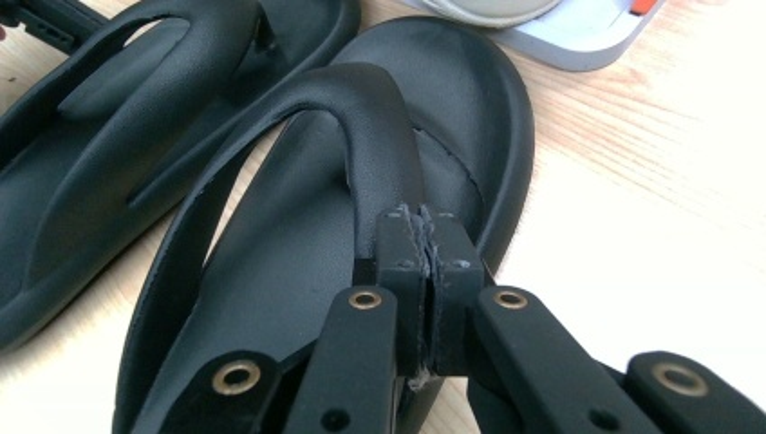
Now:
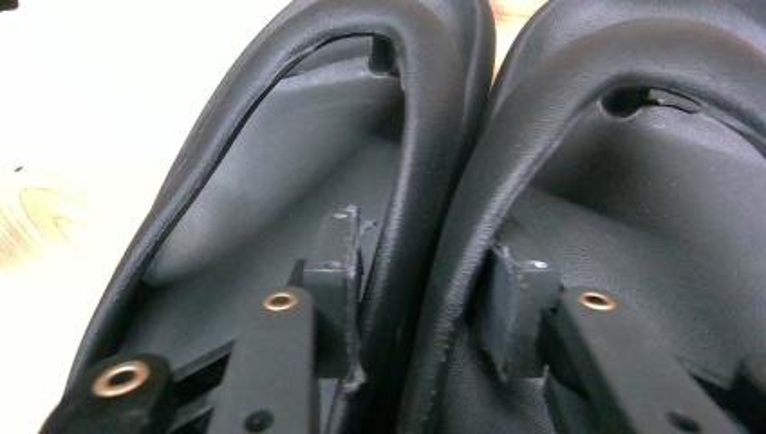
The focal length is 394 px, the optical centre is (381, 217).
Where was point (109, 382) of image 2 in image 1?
on the gripper
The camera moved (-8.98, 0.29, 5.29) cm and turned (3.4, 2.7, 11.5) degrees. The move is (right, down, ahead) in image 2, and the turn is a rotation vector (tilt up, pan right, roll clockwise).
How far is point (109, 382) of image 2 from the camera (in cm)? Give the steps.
In image 1: it moves with the camera, so can't triangulate
Estimated depth ≈ 5.6 cm
